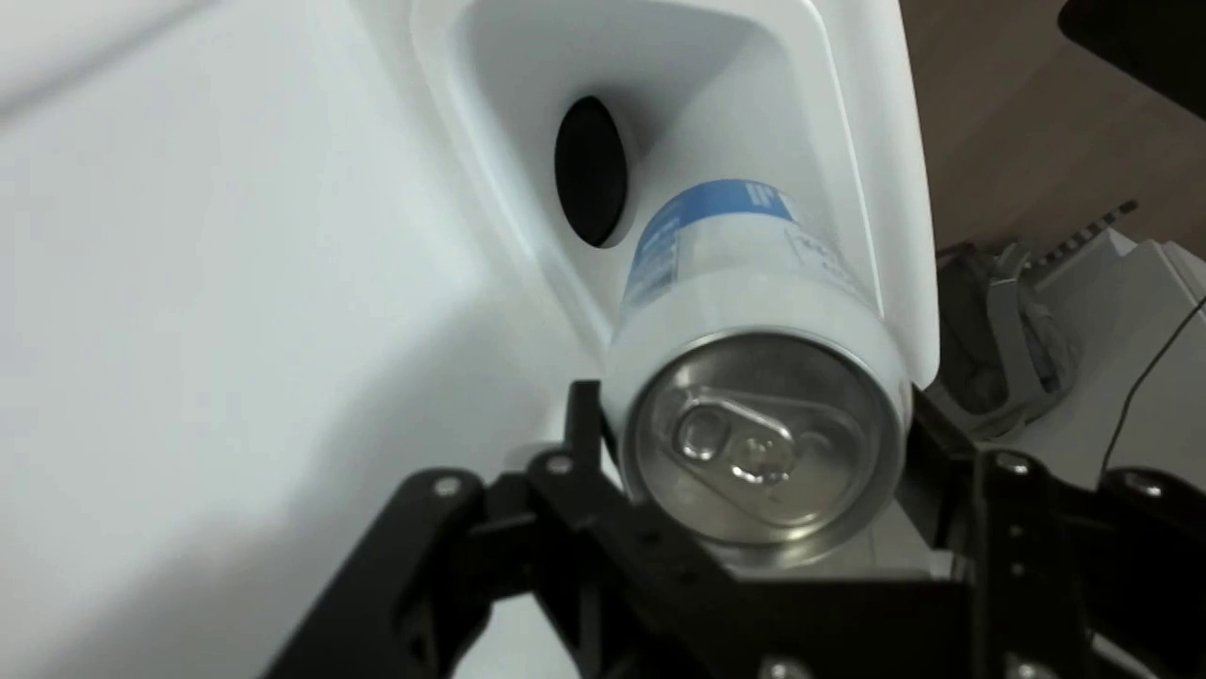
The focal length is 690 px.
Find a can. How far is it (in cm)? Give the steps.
Position in the image: (759, 389)
Endpoints: (619, 441), (877, 311)
Apparent size = sqrt((877 - 619)^2 + (441 - 311)^2) = 289 px
True size: about 6.1 cm
Distance = focal length * true size / apparent size = 690 * 6.1 / 289 = 14.6 cm
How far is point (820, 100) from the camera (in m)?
0.228
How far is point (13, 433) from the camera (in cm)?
13.8
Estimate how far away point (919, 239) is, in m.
0.265
